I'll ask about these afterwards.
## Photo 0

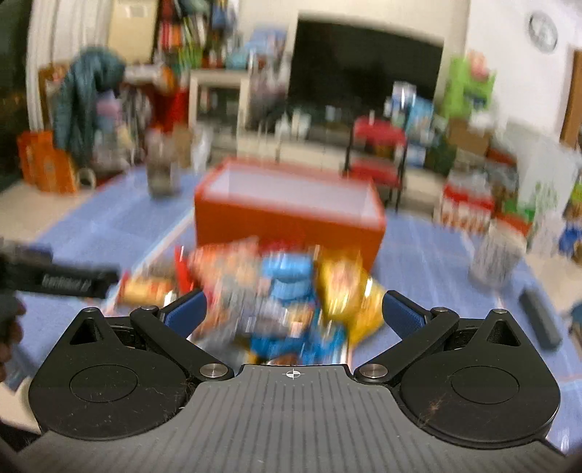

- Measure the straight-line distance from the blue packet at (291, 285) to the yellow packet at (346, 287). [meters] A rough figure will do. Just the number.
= 0.06
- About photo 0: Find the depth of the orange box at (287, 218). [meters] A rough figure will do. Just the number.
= 0.38
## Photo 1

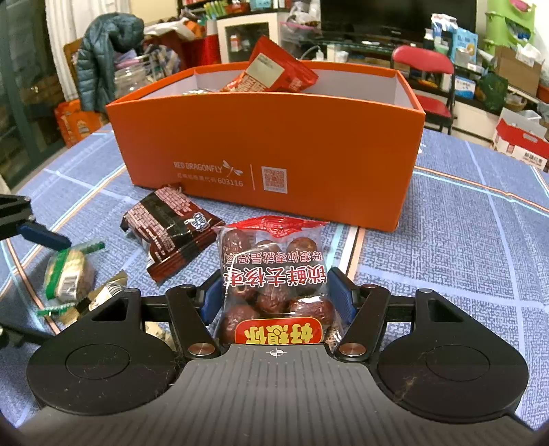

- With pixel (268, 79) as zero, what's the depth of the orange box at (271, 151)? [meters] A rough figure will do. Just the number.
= -0.08
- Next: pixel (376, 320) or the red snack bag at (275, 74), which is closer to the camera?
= pixel (376, 320)
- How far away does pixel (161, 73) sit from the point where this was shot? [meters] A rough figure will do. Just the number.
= 1.22
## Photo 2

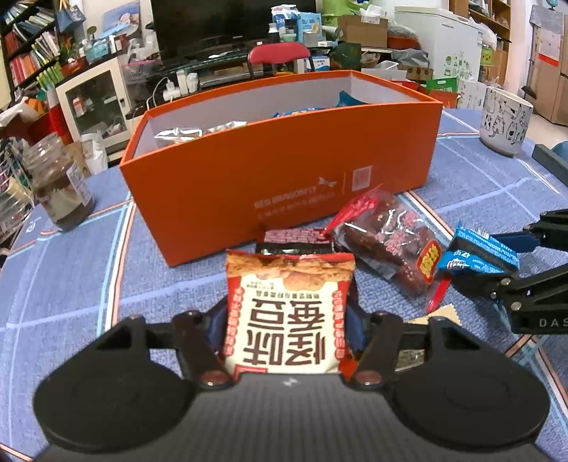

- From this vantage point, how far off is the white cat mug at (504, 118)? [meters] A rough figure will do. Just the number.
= 0.30
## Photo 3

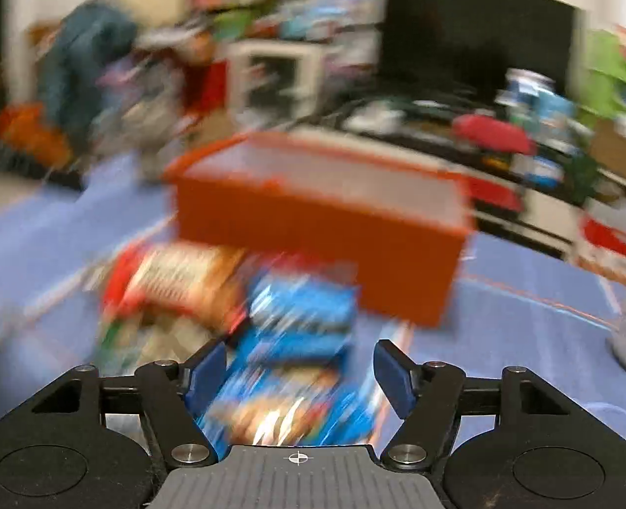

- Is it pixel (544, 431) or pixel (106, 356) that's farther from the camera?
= pixel (106, 356)
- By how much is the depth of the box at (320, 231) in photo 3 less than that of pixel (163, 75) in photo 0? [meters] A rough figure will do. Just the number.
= 1.12
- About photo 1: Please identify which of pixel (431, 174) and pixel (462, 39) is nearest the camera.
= pixel (431, 174)
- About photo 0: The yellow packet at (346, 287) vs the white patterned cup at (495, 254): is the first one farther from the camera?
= no
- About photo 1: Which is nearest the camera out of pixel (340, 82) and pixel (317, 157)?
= pixel (317, 157)
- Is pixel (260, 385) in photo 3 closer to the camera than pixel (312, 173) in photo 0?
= yes
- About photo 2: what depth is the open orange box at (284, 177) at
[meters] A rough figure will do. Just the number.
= 0.20
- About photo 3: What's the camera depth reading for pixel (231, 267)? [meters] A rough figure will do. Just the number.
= 0.30
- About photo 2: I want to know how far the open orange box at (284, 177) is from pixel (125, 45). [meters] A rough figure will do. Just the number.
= 1.73
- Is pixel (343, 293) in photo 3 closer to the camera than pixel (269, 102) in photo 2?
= yes
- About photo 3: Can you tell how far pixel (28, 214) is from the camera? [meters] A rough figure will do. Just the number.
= 0.43
